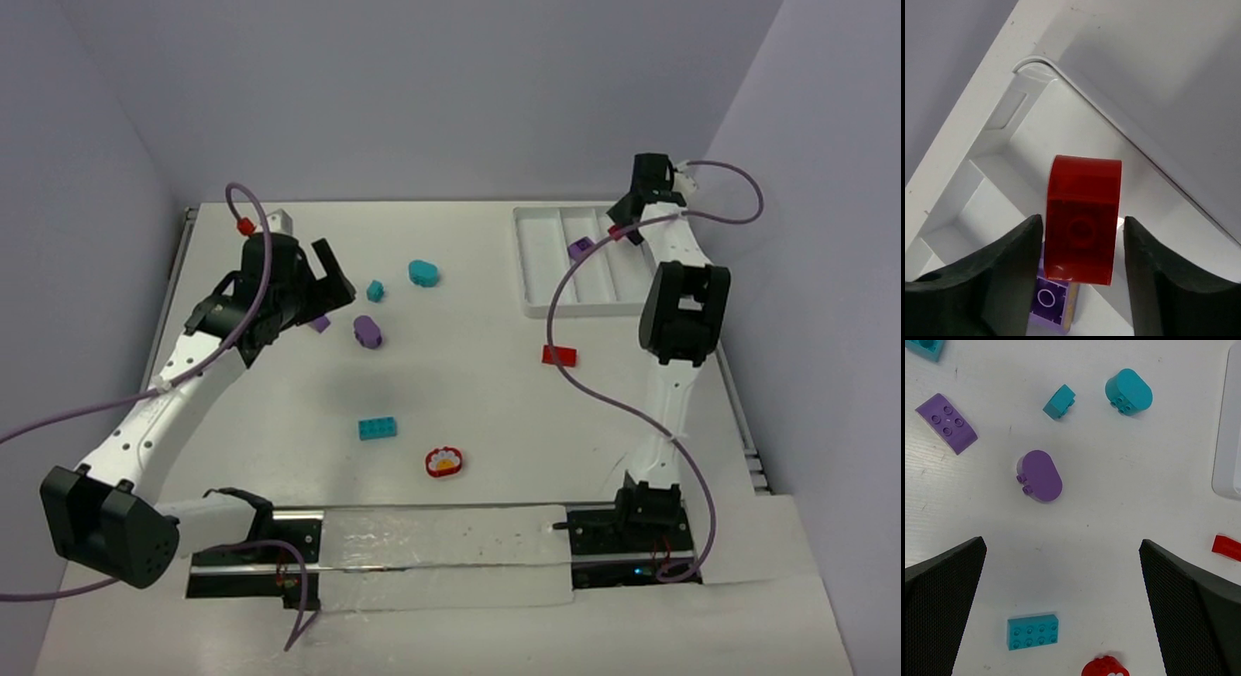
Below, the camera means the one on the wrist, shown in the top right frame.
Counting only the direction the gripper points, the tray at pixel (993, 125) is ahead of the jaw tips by 71 millimetres.
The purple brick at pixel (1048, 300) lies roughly 89 millimetres from the fingertips.
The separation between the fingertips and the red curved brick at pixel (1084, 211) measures 20 millimetres.
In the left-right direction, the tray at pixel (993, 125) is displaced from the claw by 58 millimetres left.
